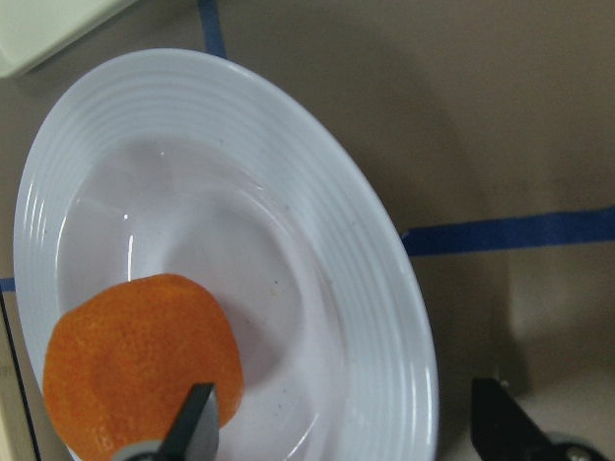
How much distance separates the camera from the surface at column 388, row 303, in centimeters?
13.4
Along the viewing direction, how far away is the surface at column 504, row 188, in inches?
5.5
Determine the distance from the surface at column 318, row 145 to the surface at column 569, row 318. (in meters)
0.092
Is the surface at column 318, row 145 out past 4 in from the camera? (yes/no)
yes
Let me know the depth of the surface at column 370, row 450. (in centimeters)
15.3
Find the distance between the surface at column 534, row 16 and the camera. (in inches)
5.0
